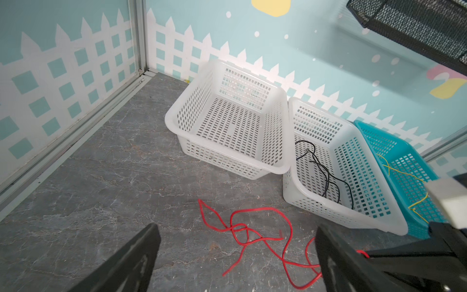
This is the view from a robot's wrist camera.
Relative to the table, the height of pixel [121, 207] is 0.0 inches.
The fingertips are 8.9 inches off the table.
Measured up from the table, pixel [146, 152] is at 0.0 inches.
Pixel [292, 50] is 8.0 inches above the table.
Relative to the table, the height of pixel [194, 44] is 4.2 inches.
